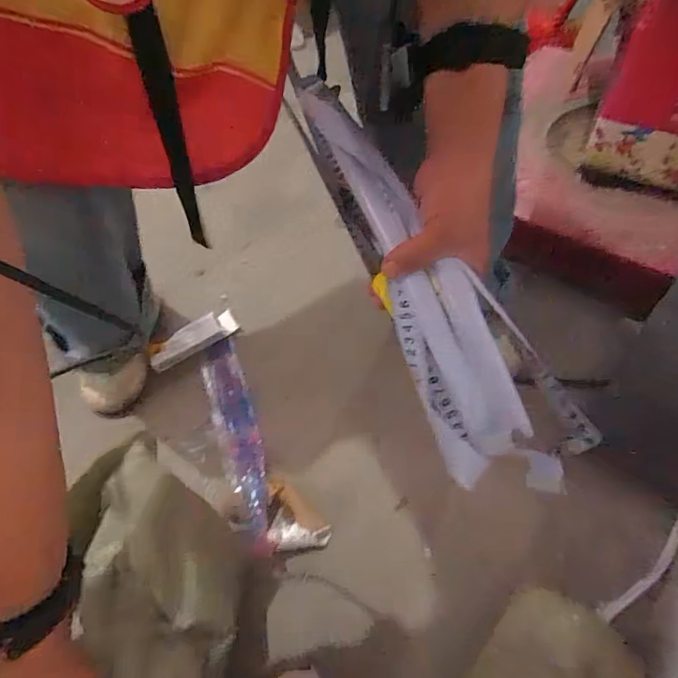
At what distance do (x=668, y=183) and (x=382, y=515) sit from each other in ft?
2.04

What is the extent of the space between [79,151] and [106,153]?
0.02 meters

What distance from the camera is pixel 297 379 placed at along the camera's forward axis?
765 mm

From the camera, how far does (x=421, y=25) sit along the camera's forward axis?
34.6cm

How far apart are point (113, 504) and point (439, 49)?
486 mm

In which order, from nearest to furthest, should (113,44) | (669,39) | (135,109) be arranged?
(113,44) < (135,109) < (669,39)

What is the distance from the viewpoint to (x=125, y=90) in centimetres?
41.9

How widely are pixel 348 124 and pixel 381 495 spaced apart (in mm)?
450

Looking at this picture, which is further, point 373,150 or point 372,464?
point 372,464

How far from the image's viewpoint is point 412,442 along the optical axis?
0.65 m

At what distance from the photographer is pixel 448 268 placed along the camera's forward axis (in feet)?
1.18

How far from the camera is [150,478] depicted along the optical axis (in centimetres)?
44.9

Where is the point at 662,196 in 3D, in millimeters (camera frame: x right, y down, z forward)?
(473, -209, 694)

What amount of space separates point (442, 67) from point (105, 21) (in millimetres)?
267

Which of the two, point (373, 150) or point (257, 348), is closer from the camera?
point (373, 150)

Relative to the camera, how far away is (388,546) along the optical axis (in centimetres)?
59.4

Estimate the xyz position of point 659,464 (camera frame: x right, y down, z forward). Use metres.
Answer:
(0.424, 0.166, 0.626)

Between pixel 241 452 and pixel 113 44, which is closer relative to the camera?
pixel 113 44

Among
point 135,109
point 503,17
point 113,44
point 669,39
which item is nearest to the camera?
point 503,17

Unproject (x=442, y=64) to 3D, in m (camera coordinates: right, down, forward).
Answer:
(0.075, -0.199, 0.343)

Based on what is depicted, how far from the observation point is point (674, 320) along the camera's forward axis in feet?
2.59

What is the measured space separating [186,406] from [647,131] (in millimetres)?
771

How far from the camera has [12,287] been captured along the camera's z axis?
0.25 metres
